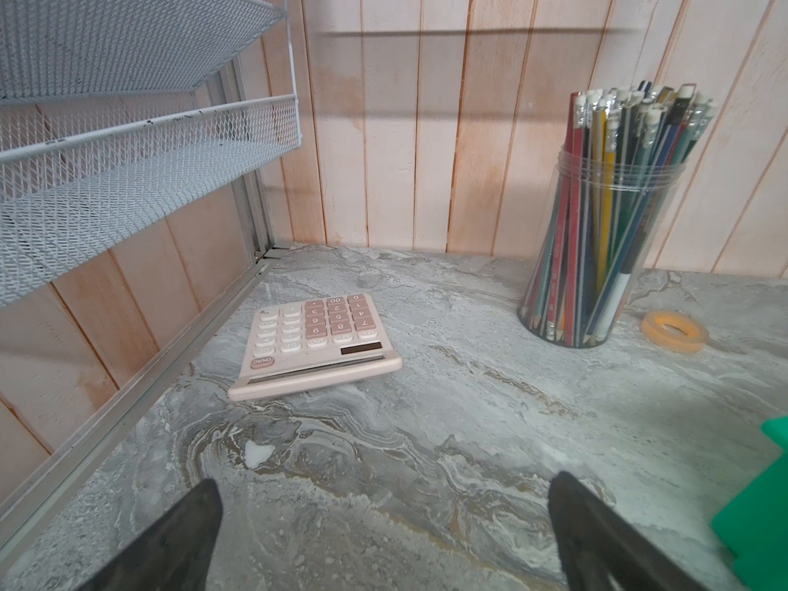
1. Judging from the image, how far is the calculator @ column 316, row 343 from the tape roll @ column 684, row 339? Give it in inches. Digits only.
12.9
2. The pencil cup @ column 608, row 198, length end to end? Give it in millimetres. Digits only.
148
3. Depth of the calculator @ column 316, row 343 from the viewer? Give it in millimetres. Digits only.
286
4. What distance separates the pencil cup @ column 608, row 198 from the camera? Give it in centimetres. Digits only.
24.0
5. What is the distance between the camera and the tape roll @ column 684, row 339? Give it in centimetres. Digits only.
29.7
